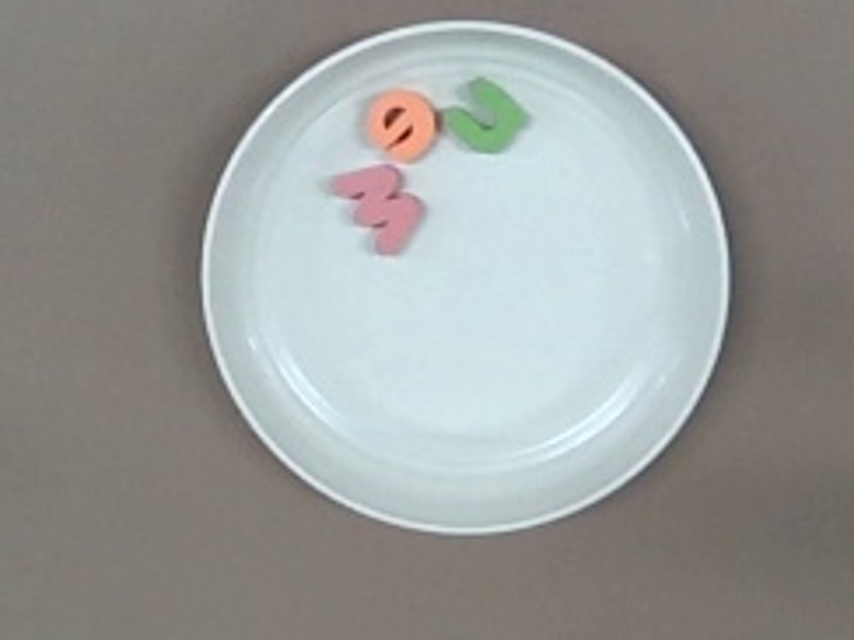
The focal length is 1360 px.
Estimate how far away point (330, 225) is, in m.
0.525
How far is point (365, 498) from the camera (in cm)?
53.7
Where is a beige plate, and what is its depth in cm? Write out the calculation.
Pixel: (488, 375)
Edges: (201, 278), (729, 278)
Span in the image = 729 − 201 = 528 px
Real span ≈ 20.0 cm
Depth = focal length × real span ÷ span in the image = 1360 × 20.0 ÷ 528 = 51.5 cm
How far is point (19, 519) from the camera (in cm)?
56.2
